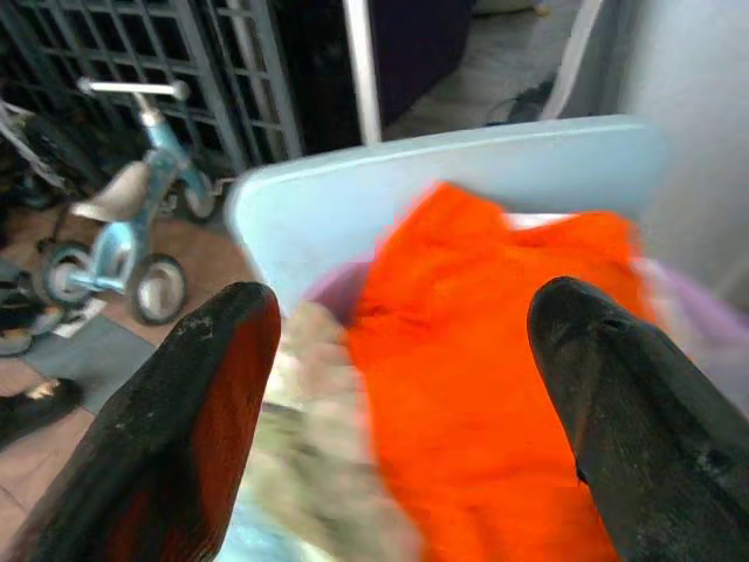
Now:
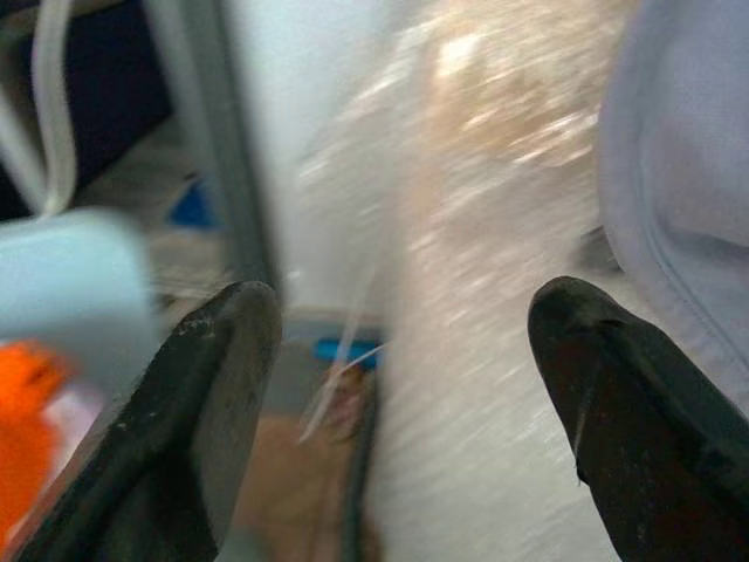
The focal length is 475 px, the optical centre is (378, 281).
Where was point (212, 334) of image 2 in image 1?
on the gripper
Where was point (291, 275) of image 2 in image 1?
hidden
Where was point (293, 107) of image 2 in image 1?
[680, 65]
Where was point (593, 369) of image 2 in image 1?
on the gripper
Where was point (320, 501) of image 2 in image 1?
hidden
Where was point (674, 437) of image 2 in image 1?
on the gripper
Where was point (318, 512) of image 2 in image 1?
hidden
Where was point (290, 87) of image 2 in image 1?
[687, 44]
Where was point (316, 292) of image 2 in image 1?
hidden
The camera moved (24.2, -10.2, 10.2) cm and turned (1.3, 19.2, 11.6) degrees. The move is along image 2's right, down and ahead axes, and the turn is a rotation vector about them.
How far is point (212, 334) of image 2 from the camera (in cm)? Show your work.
Match in image 1: it moves with the camera, so can't triangulate
Depth ≈ 7.2 cm
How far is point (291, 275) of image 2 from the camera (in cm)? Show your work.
Match in image 1: hidden, so can't triangulate
Depth ≈ 88.8 cm
